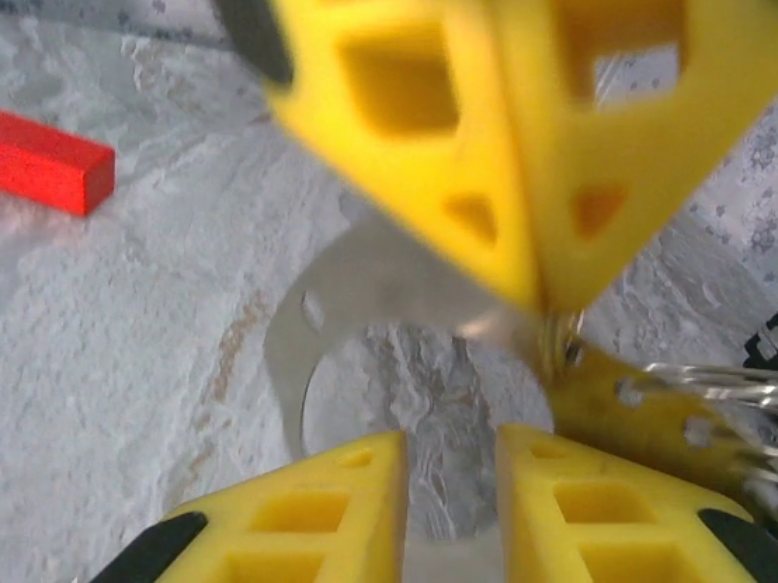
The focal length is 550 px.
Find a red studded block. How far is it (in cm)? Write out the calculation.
Position in the image: (49, 167)
Opposite edges: (38, 201), (60, 131)
Apparent size = sqrt((60 - 38)**2 + (201 - 131)**2) = 73 px
True size ~ 3.8 cm
Distance from the camera = focal length * true size / apparent size = 550 * 3.8 / 73 = 28.6 cm
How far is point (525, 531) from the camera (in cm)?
6.4
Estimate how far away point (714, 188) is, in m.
0.623
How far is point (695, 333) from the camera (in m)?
0.424
